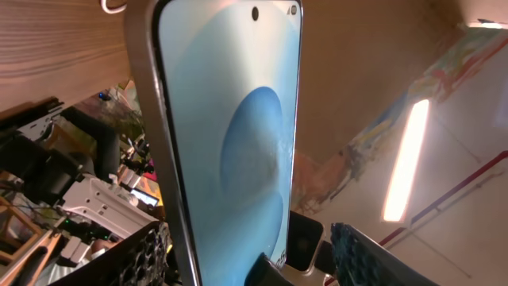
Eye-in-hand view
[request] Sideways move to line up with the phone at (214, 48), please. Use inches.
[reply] 0.4in left
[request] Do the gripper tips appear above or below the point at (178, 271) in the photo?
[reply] Above
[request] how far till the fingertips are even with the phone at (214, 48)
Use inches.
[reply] About 0.4in
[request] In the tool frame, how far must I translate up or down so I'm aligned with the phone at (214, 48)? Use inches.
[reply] 2.5in up
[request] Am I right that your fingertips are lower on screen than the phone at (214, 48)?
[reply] Yes
